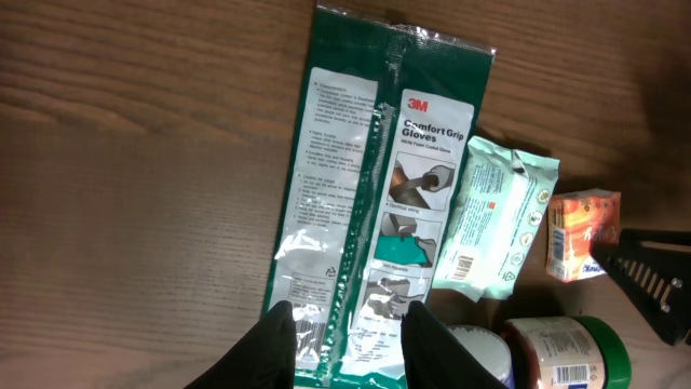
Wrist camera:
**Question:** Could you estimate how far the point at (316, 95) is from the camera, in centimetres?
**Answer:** About 26.0 centimetres

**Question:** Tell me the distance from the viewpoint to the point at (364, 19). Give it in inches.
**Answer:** About 10.3 inches

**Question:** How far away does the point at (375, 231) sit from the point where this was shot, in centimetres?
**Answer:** About 27.8 centimetres

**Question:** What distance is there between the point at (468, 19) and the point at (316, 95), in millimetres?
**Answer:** About 135 millimetres

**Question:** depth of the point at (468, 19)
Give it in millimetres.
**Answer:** About 275 millimetres

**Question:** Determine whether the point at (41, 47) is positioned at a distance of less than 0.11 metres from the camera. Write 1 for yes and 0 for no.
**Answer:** 0

